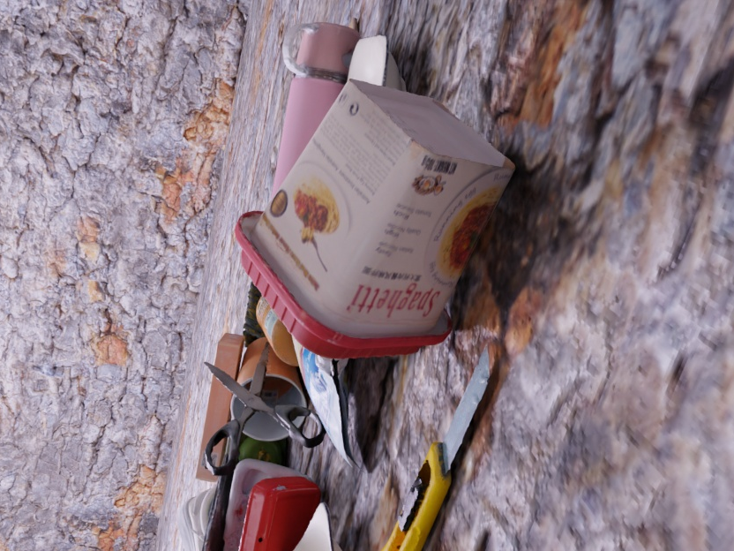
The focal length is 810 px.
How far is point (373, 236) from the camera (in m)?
0.395
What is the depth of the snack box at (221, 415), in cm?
92.1
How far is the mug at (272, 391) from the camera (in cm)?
88.5
